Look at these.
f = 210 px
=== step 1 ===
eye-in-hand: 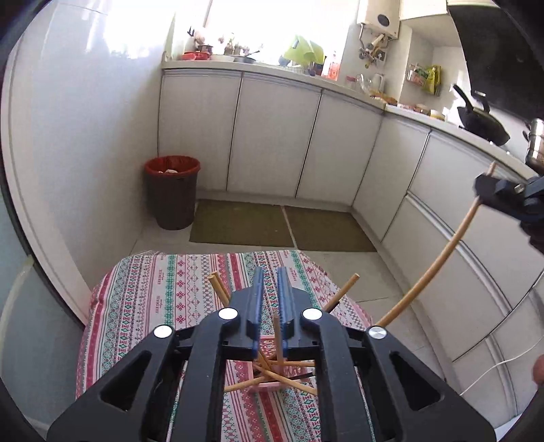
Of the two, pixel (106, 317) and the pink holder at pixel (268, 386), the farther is pixel (106, 317).
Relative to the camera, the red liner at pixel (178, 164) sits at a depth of 930 millimeters.
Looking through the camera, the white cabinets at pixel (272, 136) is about 994 millimeters away.
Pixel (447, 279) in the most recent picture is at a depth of 567 millimeters.
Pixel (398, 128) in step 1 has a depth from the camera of 859 millimeters.
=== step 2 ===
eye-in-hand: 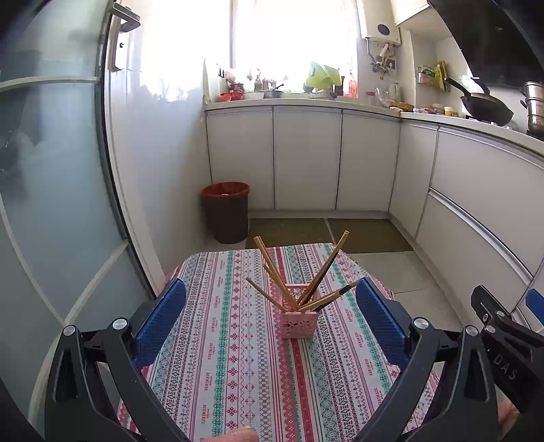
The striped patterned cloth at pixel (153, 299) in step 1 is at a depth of 355 millimeters.
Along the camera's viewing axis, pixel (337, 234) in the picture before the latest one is 1151 millimeters out.
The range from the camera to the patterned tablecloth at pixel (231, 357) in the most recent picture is 347 millimeters.
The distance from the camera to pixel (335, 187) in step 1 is 1223 millimeters.
